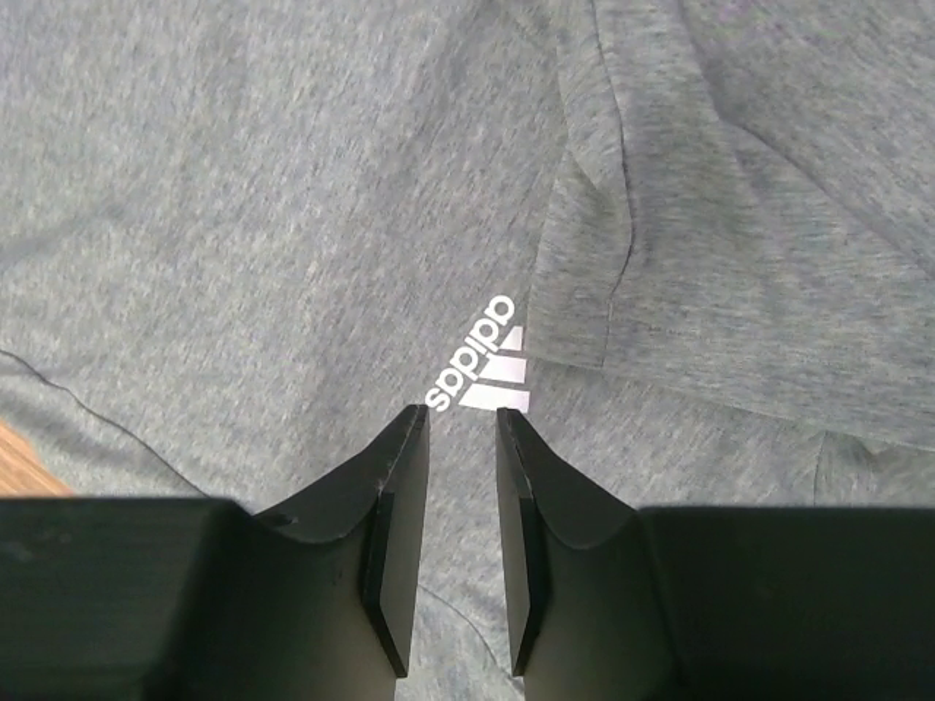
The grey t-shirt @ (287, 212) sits 12.6 cm from the gripper's fingertips.
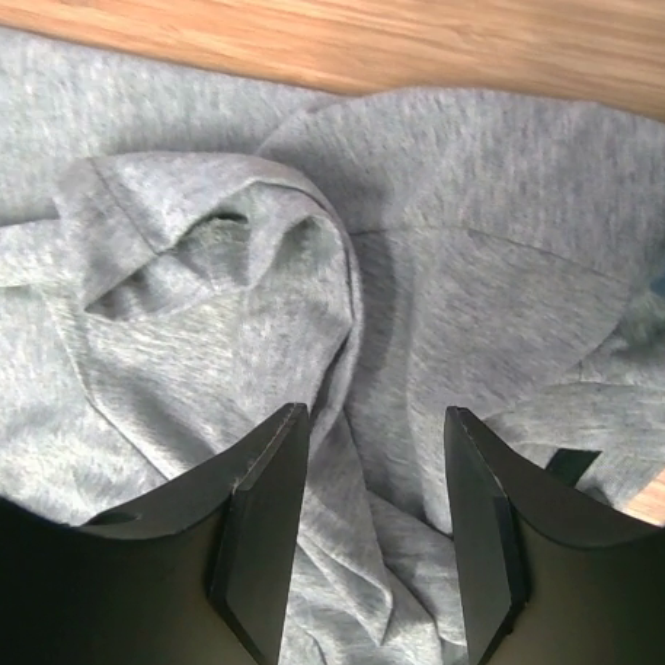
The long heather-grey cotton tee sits 5.9 cm from the gripper's fingertips.
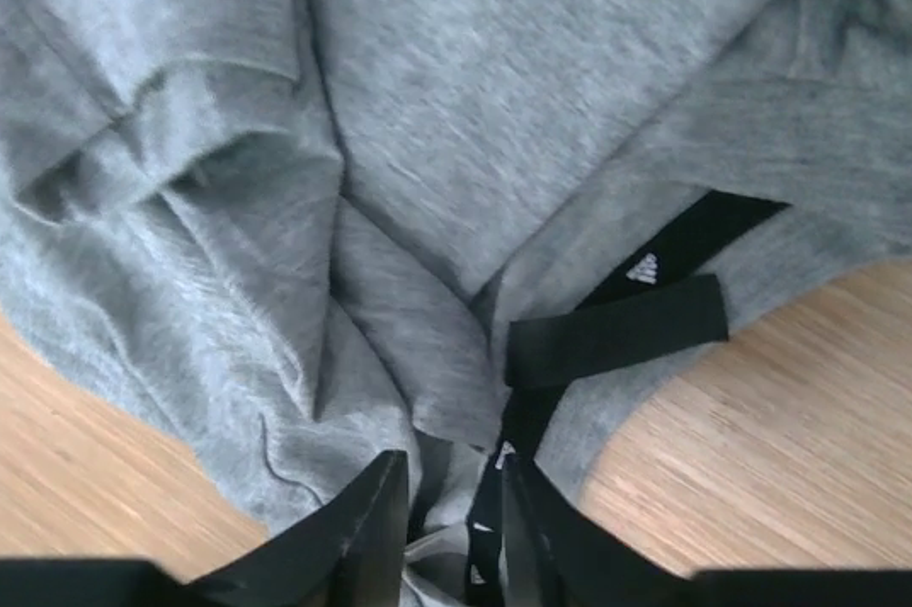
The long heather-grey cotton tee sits 7.3 cm from the gripper's fingertips.
